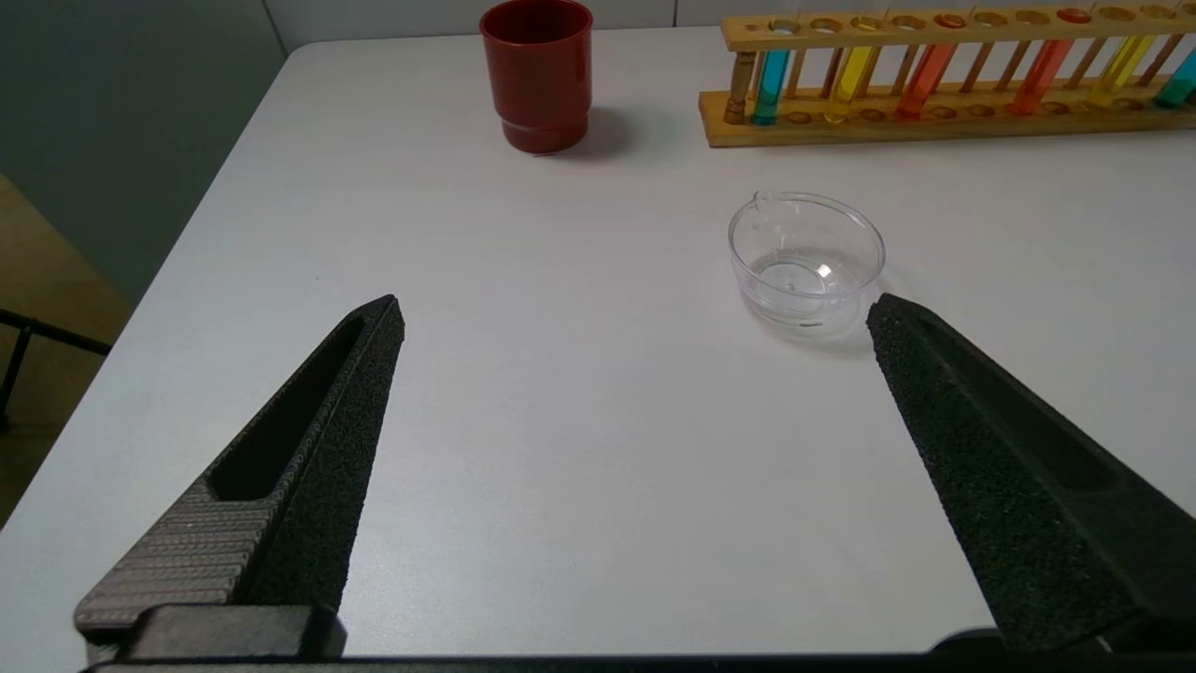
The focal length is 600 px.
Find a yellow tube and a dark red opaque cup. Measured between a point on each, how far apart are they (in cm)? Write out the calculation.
Yellow tube: pixel (1118, 71), depth: about 45.9 cm
Dark red opaque cup: pixel (549, 108), depth: about 44.7 cm
Offset in the image plane: about 43.8 cm
Depth offset = 45.9 - 44.7 = 1.2 cm
Total distance = sqrt(offset in the image plane^2 + depth offset^2) = sqrt(43.8^2 + 1.2^2) = 43.8 cm
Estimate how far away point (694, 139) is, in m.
0.480
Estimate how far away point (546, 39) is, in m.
0.472
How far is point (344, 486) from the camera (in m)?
0.093
